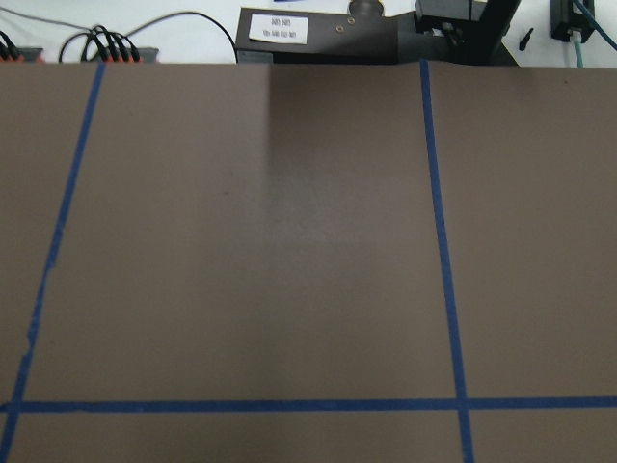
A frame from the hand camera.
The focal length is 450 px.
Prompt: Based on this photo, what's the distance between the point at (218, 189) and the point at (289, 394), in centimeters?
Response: 23

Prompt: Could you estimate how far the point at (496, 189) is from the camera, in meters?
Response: 0.50

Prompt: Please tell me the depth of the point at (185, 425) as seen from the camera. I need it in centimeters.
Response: 39

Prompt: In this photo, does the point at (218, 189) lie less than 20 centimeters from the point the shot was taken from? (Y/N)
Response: N.

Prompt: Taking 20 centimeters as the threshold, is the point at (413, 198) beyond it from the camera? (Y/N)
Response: Y.

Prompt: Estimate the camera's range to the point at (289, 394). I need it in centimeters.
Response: 41

